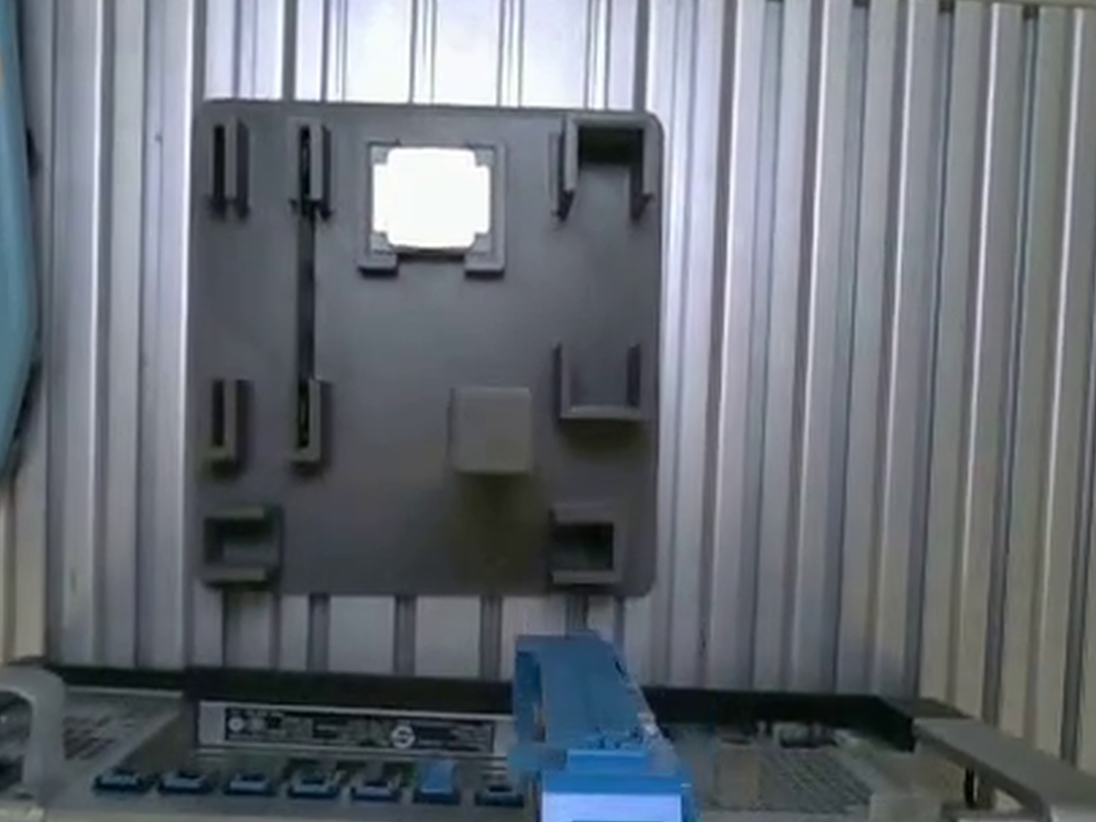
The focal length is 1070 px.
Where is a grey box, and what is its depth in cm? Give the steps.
Position in the image: (424, 367)
Opposite edges: (418, 593), (429, 110)
Size in pixels = √((429 − 418)² + (593 − 110)²) = 483 px
Actual size ≈ 21.3 cm
Distance = focal length × actual size ÷ size in pixels = 1070 × 21.3 ÷ 483 = 47.2 cm
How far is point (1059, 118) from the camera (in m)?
0.490
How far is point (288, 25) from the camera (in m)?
0.469
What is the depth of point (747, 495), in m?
0.493
